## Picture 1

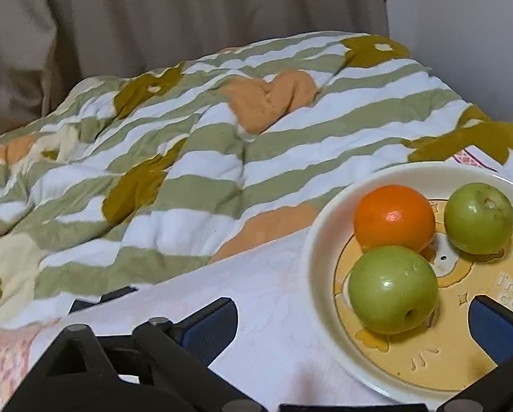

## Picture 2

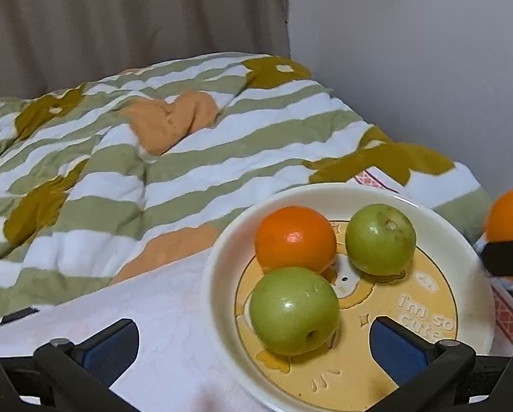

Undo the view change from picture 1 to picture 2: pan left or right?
left
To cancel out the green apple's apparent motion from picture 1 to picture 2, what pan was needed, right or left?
left
